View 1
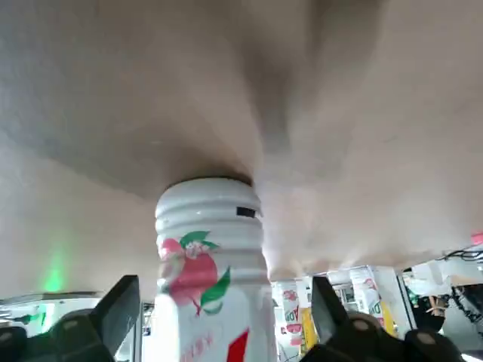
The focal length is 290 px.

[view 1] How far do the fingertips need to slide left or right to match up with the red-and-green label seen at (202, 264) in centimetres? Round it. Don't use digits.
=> One centimetre left.
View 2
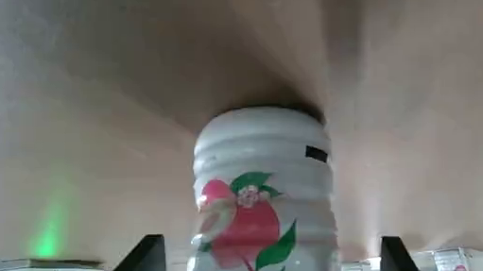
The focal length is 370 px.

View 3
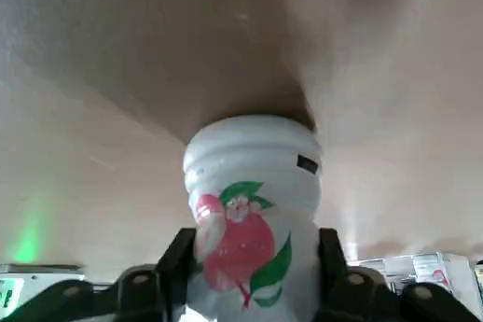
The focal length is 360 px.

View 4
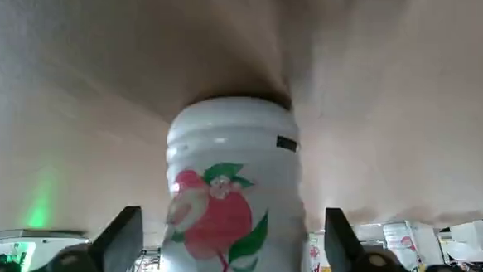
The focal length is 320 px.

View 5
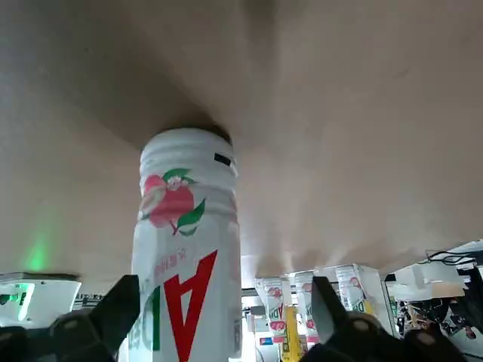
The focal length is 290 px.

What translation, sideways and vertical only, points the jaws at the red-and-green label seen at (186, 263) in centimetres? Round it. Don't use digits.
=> Two centimetres left, one centimetre up.
